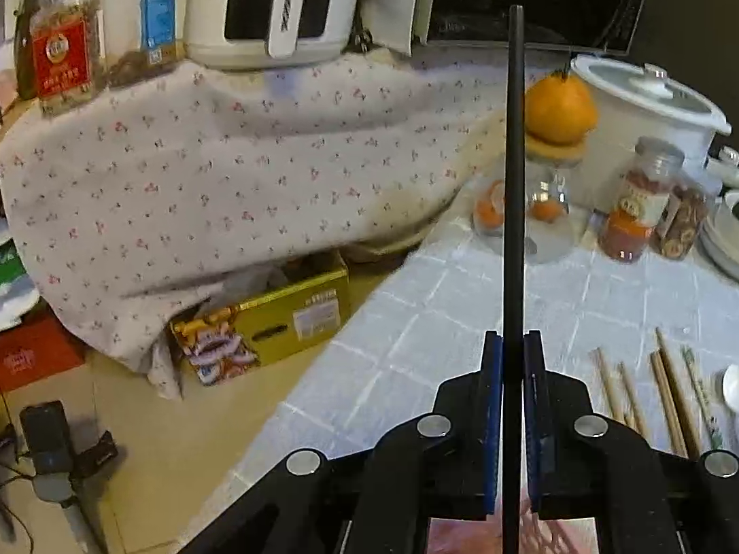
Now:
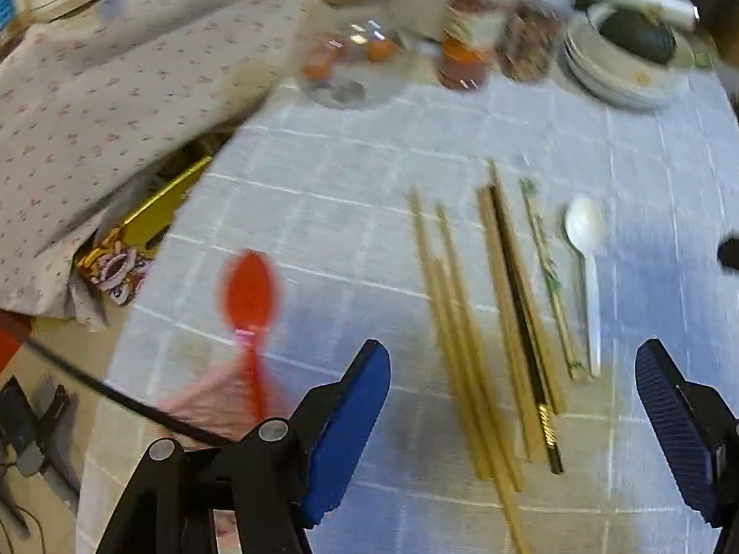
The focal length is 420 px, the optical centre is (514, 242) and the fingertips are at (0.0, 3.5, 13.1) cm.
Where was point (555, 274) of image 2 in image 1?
[716, 430]
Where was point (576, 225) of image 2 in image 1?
[730, 389]
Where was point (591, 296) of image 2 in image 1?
out of view
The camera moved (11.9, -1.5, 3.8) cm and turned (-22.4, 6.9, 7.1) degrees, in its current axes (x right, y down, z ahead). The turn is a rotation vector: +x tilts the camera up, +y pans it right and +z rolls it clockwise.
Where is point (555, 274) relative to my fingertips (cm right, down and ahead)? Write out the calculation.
Same point in image 1: (716, 430)
Lens distortion: too large to triangulate
Depth ≈ 34.3 cm
Right of the camera = (x − centre x) × depth ÷ focal length = (555 − 514) × 34.3 ÷ 420 = 3.3 cm
Down from the camera = (y − centre y) × depth ÷ focal length = (274 − 242) × 34.3 ÷ 420 = 2.6 cm
From the fingertips = (right, down, depth) − fingertips = (3.3, 2.6, 34.3) − (0.0, 3.5, 13.1) = (3.3, -0.9, 21.2) cm
Is that point where the fingertips would close? no
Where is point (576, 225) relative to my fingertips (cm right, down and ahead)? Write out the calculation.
Same point in image 1: (730, 389)
Lens distortion: too large to triangulate
Depth ≈ 36.9 cm
Right of the camera = (x − centre x) × depth ÷ focal length = (576 − 514) × 36.9 ÷ 420 = 5.4 cm
Down from the camera = (y − centre y) × depth ÷ focal length = (225 − 242) × 36.9 ÷ 420 = -1.5 cm
From the fingertips = (right, down, depth) − fingertips = (5.4, -1.5, 36.9) − (0.0, 3.5, 13.1) = (5.4, -5.0, 23.8) cm
Is that point where the fingertips would close? no
